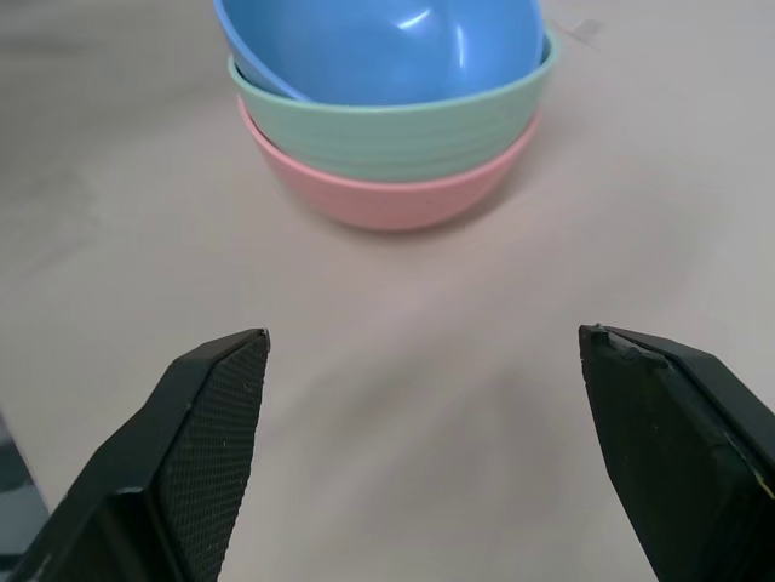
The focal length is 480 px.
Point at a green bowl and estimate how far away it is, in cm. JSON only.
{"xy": [412, 131], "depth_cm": 17.7}
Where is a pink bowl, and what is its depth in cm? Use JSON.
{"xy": [388, 193], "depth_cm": 19.5}
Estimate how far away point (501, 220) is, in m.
0.252
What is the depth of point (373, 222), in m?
0.216
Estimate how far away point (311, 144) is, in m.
0.188
